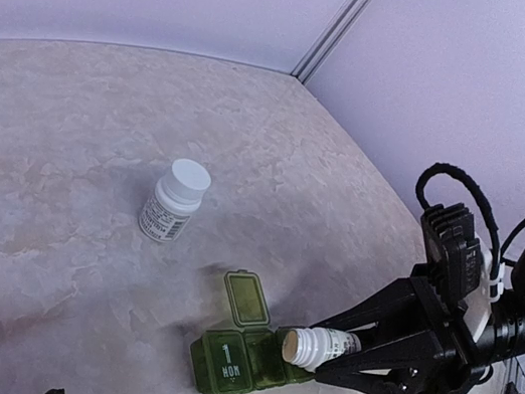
### Sliding a ruler held flat across the picture from its bottom edge upward, which of the small white bottle at (176, 198) or the lid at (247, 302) does the ruler reach first? Answer in JSON.
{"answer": "the lid"}

### With a gradient filter shading the upper part of the frame, which of the small white bottle at (176, 198) or the lid receives heavier shading? Answer in JSON.
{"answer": "the small white bottle"}

